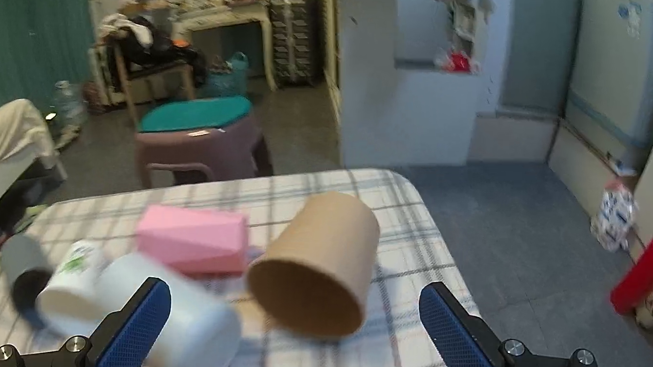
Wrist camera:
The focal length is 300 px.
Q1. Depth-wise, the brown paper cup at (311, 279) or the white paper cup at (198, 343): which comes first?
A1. the white paper cup

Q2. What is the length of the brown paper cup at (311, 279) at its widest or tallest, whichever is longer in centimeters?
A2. It comes to about 11.2cm.

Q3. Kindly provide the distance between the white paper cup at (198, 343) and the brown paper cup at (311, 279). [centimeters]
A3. I get 11.9cm.

